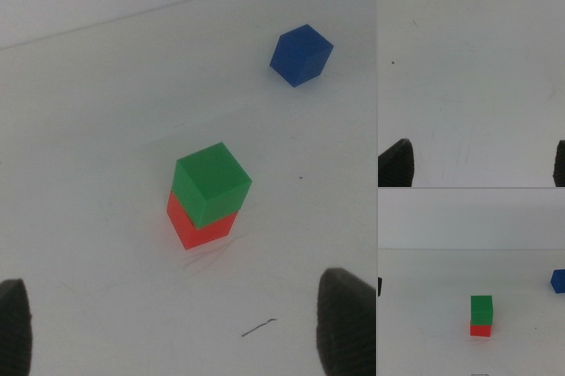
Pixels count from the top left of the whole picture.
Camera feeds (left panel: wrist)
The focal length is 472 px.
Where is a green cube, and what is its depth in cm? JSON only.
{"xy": [212, 180], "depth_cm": 40.7}
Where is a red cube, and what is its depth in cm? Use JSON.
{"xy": [203, 235], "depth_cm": 47.5}
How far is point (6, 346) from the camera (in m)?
0.102
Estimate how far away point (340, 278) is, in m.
0.107
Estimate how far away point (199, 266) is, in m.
0.482
